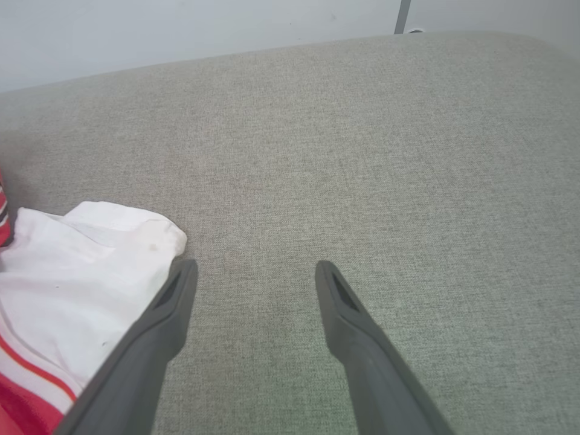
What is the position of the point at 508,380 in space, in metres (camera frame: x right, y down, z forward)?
(0.101, 0.076, 0.147)

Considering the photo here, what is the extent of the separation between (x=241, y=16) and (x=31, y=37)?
0.334 m

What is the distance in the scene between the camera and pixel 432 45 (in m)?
0.314

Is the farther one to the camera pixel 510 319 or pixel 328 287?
pixel 510 319

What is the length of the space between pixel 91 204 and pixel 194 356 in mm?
117

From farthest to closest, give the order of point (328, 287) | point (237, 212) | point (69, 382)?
point (237, 212) > point (69, 382) > point (328, 287)

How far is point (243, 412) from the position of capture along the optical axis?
0.136 metres

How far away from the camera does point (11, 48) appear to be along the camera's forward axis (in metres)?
0.410

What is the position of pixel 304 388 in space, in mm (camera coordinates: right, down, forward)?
(6, 81, 142)

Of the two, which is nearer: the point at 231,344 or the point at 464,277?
the point at 231,344

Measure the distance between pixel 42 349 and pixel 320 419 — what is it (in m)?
0.142

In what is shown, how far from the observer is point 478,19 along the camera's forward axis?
0.541 metres

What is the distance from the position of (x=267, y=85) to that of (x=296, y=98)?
0.035 m

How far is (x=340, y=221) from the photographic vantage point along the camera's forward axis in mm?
187

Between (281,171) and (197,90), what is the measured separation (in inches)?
5.27

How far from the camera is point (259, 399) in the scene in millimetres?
139

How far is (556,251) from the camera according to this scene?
18.1 centimetres

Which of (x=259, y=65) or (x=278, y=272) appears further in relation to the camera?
(x=259, y=65)

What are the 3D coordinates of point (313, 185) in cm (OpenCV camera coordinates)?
(1.5, -2.1, 20.1)

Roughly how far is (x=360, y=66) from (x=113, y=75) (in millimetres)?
265

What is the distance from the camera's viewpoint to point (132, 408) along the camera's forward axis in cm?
5.6

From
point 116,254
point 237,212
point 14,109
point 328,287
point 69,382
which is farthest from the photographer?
point 14,109

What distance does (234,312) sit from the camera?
15.7cm
